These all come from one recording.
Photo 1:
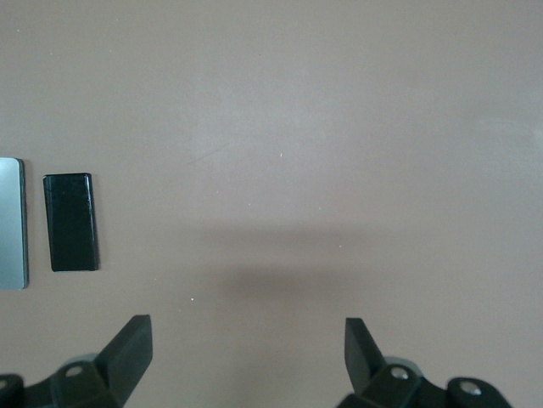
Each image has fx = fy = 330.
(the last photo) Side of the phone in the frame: left.
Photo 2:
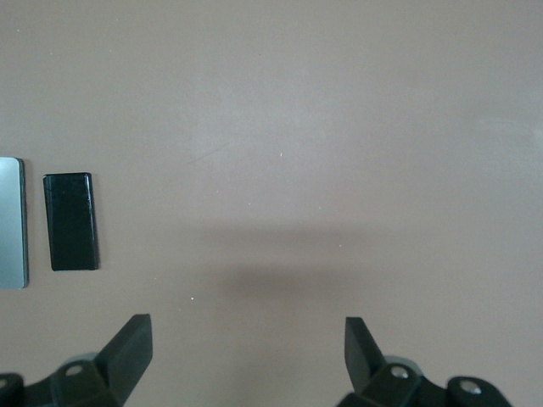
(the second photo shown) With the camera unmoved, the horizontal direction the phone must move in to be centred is right.
